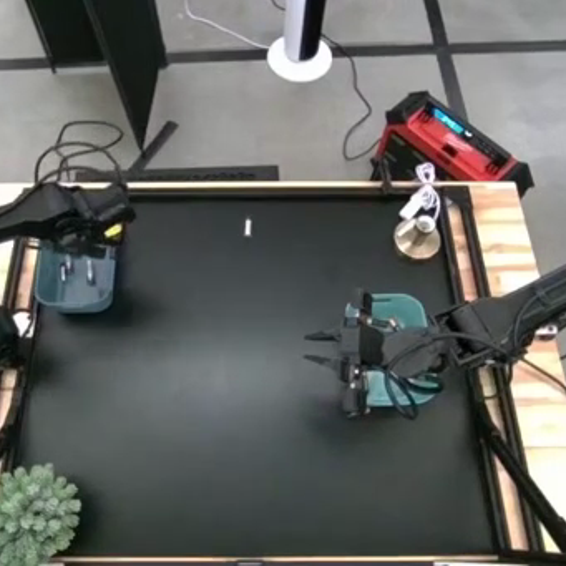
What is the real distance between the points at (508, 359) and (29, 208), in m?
0.81
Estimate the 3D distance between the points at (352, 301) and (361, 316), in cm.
3.2
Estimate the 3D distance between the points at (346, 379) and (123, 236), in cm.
45.1
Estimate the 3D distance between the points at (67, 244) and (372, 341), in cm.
47.4
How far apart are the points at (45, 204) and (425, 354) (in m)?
0.55
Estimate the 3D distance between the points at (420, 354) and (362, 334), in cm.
8.7
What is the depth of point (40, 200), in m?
0.75
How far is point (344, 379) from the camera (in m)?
0.78
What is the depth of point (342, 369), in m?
0.78
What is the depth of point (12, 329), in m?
0.92
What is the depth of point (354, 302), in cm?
78.3
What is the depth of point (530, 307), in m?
0.69
